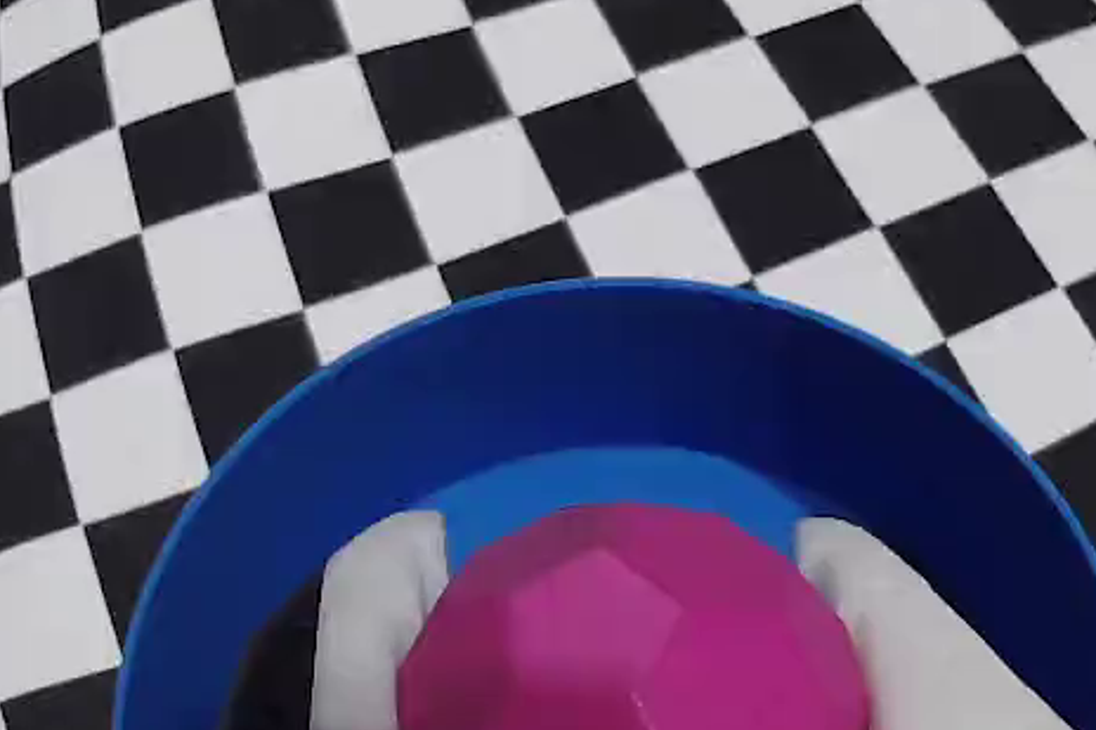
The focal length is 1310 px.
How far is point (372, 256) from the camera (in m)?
0.181
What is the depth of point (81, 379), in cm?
16.7
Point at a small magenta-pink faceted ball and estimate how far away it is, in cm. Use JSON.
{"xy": [634, 695], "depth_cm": 7.5}
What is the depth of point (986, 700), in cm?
8.2
